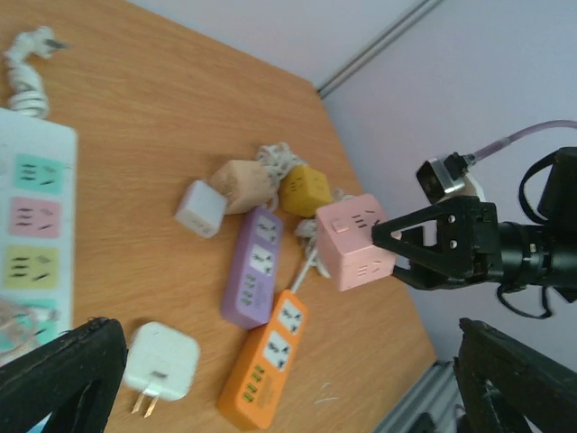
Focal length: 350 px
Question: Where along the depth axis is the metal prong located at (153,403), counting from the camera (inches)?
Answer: 12.0 inches.

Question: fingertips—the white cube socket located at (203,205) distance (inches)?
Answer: 13.4 inches.

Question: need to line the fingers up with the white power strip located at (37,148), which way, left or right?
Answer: Left.

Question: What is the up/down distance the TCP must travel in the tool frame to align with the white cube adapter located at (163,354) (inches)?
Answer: Down 7.1 inches.

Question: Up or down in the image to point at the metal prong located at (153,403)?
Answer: Down.

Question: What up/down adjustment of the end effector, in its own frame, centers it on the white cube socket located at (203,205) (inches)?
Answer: Down 4.0 inches.

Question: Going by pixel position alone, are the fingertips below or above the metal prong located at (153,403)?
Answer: Above.

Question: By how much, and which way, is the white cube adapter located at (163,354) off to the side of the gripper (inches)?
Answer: Left 4.5 inches.

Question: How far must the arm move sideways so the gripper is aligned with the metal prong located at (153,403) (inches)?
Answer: Left 4.6 inches.

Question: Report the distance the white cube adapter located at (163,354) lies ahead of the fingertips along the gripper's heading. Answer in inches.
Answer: 6.2 inches.

